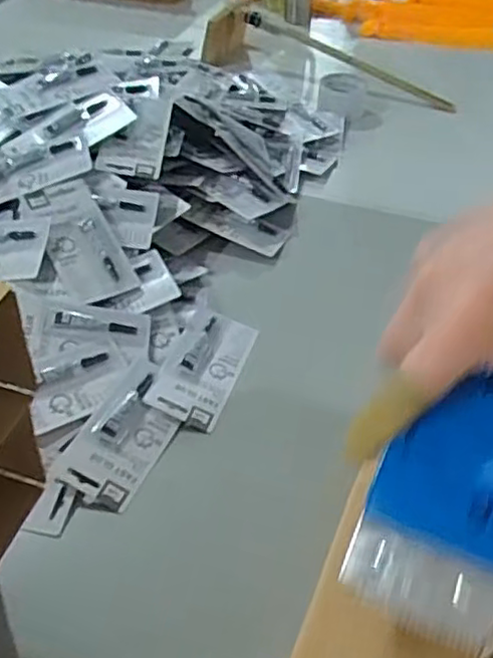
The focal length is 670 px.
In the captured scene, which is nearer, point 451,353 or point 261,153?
point 451,353

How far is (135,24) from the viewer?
5.290 feet

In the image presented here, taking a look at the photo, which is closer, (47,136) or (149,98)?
(47,136)

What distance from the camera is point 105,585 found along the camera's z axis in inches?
22.43

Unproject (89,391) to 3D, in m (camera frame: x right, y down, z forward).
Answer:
(-0.157, 0.063, 0.677)

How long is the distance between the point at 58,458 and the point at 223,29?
1.008 m

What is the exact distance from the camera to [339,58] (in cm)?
128.9

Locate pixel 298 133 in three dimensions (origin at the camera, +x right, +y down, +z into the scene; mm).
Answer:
(84, -314, 1092)

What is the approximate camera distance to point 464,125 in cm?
124.4

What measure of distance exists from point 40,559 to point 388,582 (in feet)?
1.275

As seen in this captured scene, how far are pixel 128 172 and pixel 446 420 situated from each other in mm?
655

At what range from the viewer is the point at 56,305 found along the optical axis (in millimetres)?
721

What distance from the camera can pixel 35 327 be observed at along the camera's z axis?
2.310ft

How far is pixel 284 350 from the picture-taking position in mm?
789

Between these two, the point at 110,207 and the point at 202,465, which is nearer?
the point at 202,465

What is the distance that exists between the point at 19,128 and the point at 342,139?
1.707ft

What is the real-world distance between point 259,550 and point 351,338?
11.53 inches

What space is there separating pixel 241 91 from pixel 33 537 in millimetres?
863

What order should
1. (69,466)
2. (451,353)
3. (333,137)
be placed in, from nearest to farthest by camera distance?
(451,353) < (69,466) < (333,137)

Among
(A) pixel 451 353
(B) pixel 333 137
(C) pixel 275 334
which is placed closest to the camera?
(A) pixel 451 353

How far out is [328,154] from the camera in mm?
1092

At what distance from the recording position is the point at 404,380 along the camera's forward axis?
0.275 m

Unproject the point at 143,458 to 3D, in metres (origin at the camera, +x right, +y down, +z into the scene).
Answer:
(-0.100, 0.126, 0.652)
